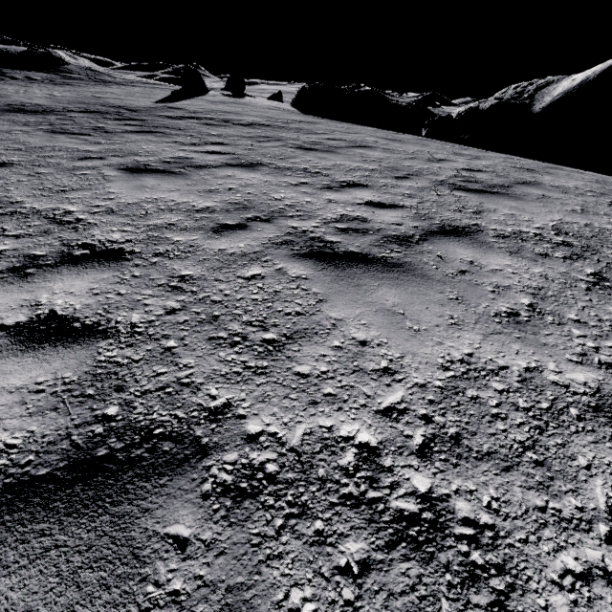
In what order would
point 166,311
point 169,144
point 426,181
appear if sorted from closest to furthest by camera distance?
point 166,311 < point 426,181 < point 169,144

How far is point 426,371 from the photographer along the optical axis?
1.91 meters

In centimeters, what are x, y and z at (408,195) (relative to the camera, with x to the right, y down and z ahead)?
(171, -184, 509)

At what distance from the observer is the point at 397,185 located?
554cm

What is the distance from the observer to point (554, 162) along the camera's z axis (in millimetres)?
15234

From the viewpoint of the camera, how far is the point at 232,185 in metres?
4.80

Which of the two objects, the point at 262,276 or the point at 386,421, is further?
the point at 262,276

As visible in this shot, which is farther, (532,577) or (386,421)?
(386,421)

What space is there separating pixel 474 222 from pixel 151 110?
40.9ft

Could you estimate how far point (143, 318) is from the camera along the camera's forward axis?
213 centimetres

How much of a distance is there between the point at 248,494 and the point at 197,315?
1294 mm

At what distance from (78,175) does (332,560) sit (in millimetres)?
5875

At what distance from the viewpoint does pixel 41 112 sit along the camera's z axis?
30.8 ft

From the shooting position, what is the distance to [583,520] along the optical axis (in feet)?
4.22

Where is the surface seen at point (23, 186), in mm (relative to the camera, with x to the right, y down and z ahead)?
(-3824, -1611, 4141)

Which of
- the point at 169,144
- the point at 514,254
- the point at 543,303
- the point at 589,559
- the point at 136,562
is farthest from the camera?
the point at 169,144

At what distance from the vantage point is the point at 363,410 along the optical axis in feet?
5.41

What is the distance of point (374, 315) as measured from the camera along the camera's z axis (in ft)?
7.70

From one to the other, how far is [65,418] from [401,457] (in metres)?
1.64

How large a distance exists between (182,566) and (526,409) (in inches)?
72.0

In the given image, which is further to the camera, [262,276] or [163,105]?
[163,105]

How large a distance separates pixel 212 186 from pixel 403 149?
21.2 feet

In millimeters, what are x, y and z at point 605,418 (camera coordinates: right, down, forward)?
(1679, 629, 1714)
